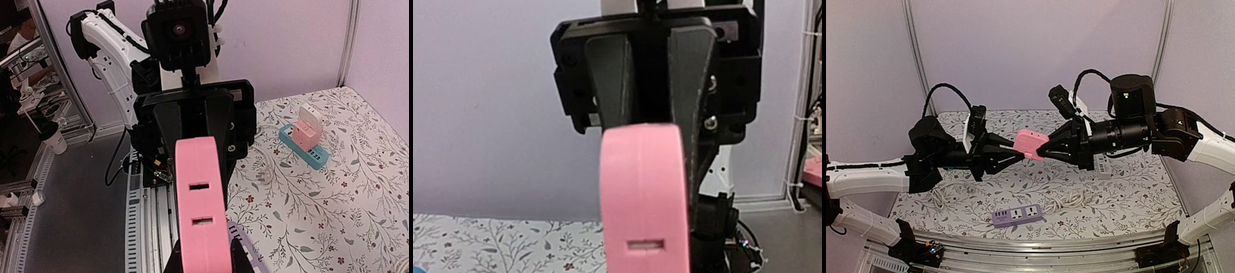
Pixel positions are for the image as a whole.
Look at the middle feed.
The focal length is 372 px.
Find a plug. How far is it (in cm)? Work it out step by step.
Pixel: (646, 237)
Edges: (605, 244), (688, 238)
Apparent span = sqrt((688 - 605)^2 + (244 - 238)^2) = 83 px
Actual span ≈ 1.7 cm
Distance from the camera = focal length * actual span / apparent span = 372 * 1.7 / 83 = 7.6 cm
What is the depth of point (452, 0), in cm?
65.3
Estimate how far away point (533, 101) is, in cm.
72.3
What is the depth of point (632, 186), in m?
0.075
